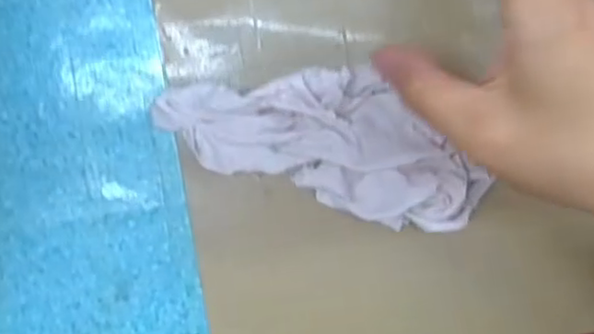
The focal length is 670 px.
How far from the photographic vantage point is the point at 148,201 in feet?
1.042

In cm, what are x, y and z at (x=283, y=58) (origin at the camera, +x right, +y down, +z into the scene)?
(-0.6, -5.1, 31.5)

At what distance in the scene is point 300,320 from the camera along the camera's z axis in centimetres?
44.4

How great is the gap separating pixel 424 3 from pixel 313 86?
0.067 m

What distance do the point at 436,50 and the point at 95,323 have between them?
0.673 feet

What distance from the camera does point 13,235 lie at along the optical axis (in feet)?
1.032

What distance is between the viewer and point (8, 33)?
1.002 ft

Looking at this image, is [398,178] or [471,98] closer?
[471,98]

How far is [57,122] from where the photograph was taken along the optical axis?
31.1 centimetres

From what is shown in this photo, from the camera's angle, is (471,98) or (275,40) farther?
(275,40)

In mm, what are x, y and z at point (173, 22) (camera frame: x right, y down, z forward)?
(-57, -67, 310)

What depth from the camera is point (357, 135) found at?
308mm

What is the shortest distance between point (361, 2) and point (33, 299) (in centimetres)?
20.7

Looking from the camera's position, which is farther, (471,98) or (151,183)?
(151,183)

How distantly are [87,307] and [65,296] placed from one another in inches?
0.45

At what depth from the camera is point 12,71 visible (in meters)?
0.307

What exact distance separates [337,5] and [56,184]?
0.509ft

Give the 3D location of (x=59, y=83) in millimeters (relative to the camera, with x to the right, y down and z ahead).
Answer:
(-108, -38, 309)

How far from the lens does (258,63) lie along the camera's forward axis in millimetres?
314

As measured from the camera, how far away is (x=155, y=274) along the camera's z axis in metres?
0.321

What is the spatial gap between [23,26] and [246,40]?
10.0 centimetres
